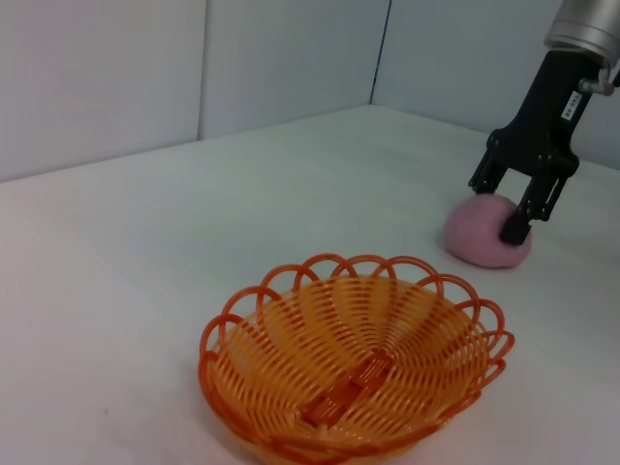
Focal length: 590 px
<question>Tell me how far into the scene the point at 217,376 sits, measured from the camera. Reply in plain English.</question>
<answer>Depth: 254 mm.</answer>
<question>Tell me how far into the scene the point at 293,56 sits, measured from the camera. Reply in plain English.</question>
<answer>Depth: 699 mm.</answer>
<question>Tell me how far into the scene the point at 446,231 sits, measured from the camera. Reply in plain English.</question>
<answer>Depth: 463 mm.</answer>
